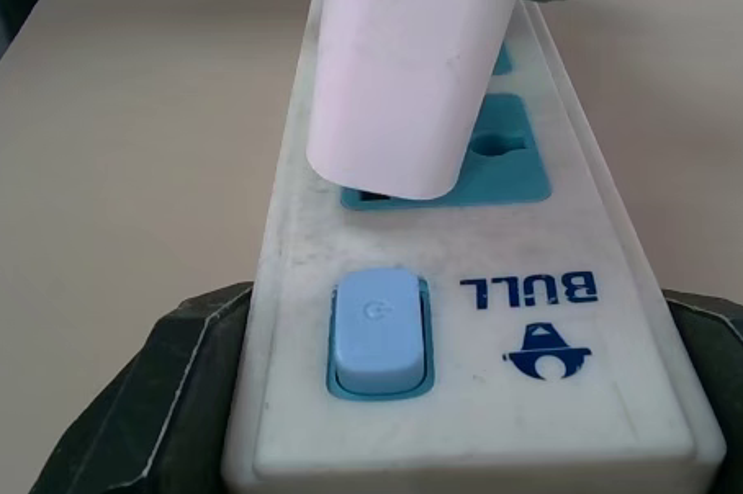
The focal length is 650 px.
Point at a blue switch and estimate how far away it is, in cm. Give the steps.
Position in the image: (375, 331)
Opposite edges: (329, 333), (429, 333)
Size in the image = 429 - 329 = 100 px
True size ≈ 1.2 cm
Depth = focal length × true size / size in the image = 650 × 1.2 / 100 = 7.8 cm
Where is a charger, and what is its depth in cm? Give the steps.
Position in the image: (409, 33)
Opposite edges: (323, 6), (505, 28)
Size in the image = √((505 - 323)² + (28 - 6)²) = 183 px
True size ≈ 2.2 cm
Depth = focal length × true size / size in the image = 650 × 2.2 / 183 = 7.8 cm
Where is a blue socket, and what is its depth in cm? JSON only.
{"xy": [514, 177], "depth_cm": 10.1}
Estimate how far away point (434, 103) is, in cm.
8.2
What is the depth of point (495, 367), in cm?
7.7
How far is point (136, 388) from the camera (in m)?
0.068
